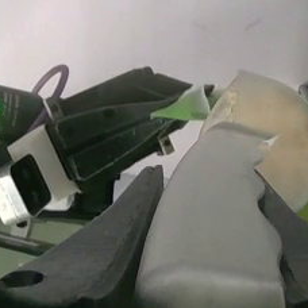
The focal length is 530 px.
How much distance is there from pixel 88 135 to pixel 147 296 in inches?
13.37

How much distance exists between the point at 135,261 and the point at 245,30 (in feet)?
3.094

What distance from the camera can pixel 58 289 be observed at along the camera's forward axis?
0.225 feet

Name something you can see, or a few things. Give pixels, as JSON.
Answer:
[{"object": "clear scoop", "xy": [214, 257]}]

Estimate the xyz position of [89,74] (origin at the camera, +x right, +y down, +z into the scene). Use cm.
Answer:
(-12.4, -15.6, 104.6)

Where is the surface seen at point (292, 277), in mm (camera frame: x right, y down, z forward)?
(19, 17, 72)

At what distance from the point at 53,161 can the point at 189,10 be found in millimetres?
622

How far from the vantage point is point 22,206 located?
15.91 inches

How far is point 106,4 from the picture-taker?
3.169 ft

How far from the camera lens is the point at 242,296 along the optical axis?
80 millimetres

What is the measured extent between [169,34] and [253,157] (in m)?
0.882

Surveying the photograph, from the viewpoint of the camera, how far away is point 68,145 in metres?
0.417

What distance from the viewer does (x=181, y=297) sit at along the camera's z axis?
8.1 cm

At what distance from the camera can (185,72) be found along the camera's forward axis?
40.62 inches

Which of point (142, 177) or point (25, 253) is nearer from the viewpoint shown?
point (142, 177)

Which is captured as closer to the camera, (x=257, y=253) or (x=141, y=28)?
(x=257, y=253)

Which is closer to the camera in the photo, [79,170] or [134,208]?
[134,208]

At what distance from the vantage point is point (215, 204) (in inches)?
4.25
